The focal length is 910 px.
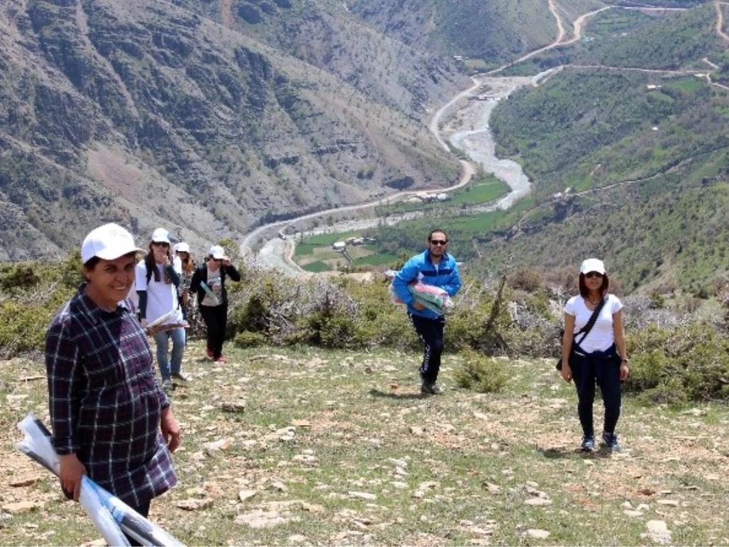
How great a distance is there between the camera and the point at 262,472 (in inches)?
287

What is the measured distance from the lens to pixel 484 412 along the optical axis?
10.0 m

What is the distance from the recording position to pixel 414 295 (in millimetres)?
10371

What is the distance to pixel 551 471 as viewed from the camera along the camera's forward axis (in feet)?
25.6

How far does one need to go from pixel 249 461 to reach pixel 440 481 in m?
1.59

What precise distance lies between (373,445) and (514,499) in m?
1.83

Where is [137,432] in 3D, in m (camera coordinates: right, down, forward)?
(-1.06, 0.75, 4.27)

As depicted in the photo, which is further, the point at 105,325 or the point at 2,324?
the point at 2,324

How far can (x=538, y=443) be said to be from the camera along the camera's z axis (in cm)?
887

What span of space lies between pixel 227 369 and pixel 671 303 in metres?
16.9

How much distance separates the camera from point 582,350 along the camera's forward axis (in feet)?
27.6

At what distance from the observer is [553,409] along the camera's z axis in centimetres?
1050

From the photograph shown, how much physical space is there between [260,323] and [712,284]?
2647cm

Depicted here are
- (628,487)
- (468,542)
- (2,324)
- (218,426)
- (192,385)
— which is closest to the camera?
(468,542)

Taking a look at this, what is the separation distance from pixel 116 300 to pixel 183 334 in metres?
6.50

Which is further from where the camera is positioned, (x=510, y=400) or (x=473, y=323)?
(x=473, y=323)

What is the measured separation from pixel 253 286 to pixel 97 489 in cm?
1161

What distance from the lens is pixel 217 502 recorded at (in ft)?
21.2

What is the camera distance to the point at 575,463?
811cm

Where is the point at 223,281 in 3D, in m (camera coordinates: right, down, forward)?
(-1.86, 0.10, 12.05)

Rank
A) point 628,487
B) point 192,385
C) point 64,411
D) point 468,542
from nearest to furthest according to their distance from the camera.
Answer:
point 64,411, point 468,542, point 628,487, point 192,385

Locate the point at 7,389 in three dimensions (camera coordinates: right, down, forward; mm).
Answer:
(-3943, 1284, 10051)
